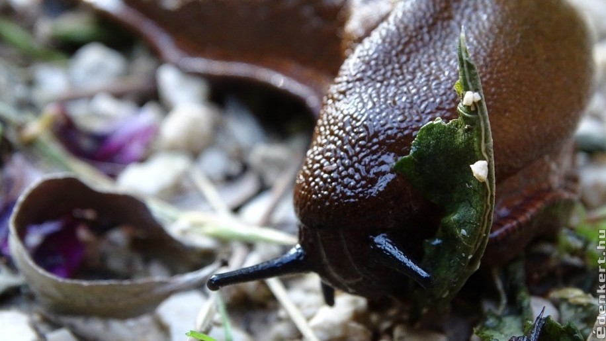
Q1. Quick one: depth of the purple flower petal located at (110, 141)?
[A] 13.5 centimetres [B] 52.4 centimetres [C] 26.6 centimetres
A1. [A]

Q2. Tell me which of the small stone located at (156, 174) and the green leaf located at (454, 187) is more distant from the lens.
[A] the green leaf [B] the small stone
A2. [B]

Q3. Judge whether the curled dry leaf located at (98, 213) lies more than 5.5 centimetres away from the camera.
[A] Yes [B] No
A3. [A]

Q4. is the camera less than 9 centimetres away from the surface at (73, 267)
[A] No [B] Yes
A4. [A]

Q5. Is the separation between the surface at (153, 255) and the camera under 4.9 centimetres?
[A] Yes [B] No
A5. [B]

Q6. How far away from the viewer does the surface at (391, 68) sit?
[A] 18.6 centimetres [B] 10.0 centimetres [C] 5.3 centimetres
A6. [B]

